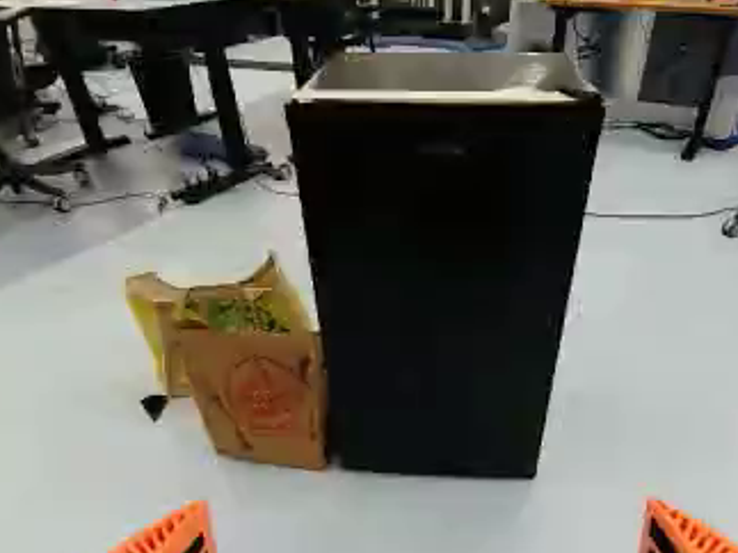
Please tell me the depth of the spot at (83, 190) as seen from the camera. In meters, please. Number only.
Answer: 2.9
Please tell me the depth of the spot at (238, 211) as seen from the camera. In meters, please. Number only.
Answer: 2.6
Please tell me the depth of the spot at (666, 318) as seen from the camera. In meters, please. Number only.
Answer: 1.7
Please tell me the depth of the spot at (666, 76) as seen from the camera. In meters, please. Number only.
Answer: 3.4
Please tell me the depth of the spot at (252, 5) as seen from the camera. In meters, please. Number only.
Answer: 2.4
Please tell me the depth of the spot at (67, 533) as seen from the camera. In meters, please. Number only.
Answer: 1.1
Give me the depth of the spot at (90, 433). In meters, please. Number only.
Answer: 1.4
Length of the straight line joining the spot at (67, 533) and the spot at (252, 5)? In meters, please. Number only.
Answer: 2.0
